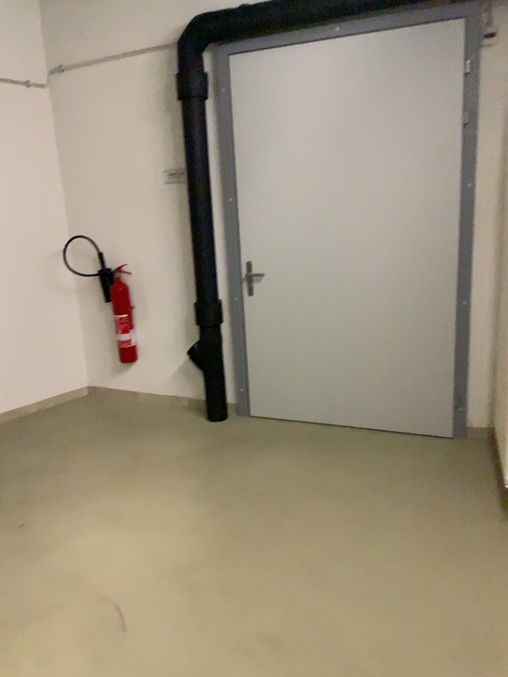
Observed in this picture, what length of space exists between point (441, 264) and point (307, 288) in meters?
0.82

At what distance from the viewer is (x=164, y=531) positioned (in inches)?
103

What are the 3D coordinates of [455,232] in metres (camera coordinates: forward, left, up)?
(3.12, -1.12, 0.55)

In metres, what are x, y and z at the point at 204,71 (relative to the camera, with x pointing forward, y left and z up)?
(3.36, 0.29, 1.55)

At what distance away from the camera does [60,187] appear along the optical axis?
14.0 ft

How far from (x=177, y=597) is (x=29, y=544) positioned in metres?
0.85

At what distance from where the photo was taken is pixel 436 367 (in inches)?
132

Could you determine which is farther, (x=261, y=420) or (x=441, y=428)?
(x=261, y=420)

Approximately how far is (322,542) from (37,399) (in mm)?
2684

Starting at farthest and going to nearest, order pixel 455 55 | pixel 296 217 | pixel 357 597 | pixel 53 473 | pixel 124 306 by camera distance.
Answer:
pixel 124 306, pixel 296 217, pixel 53 473, pixel 455 55, pixel 357 597

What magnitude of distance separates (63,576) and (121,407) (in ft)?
6.46

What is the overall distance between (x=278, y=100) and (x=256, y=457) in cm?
212

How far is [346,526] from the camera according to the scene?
257cm

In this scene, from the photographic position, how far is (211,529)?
2.61 m

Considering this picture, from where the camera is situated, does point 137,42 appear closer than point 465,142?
No

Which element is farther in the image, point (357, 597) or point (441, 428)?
point (441, 428)

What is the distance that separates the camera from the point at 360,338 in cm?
349

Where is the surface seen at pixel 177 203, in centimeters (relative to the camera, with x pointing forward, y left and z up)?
(390, 52, 88)

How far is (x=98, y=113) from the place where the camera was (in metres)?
3.99

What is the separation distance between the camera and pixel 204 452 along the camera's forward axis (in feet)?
11.2

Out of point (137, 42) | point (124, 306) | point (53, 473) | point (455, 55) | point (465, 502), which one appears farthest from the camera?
point (124, 306)

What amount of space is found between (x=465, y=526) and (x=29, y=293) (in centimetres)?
326

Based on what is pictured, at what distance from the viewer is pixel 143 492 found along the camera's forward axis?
2982 mm
